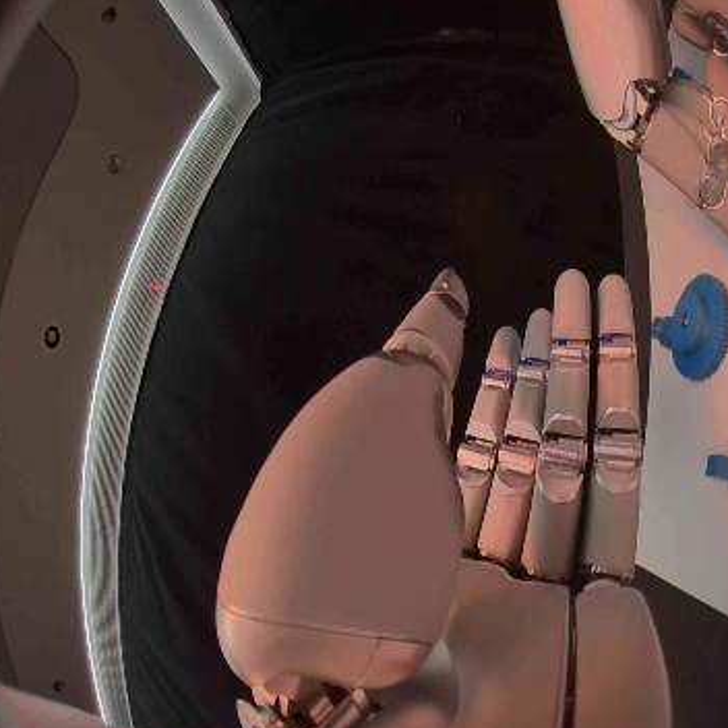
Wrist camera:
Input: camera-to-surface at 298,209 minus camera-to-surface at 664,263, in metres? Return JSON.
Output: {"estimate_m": 0.754}
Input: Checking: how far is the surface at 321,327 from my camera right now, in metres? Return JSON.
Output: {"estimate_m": 0.724}
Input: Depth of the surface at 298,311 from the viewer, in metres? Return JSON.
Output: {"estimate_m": 0.775}
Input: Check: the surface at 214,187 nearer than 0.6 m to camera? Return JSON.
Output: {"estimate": false}
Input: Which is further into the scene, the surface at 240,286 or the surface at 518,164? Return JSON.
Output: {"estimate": "surface at 240,286"}
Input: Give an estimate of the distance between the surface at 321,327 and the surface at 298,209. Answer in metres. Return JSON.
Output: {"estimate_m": 0.407}
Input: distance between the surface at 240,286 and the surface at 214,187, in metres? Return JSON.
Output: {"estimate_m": 0.782}
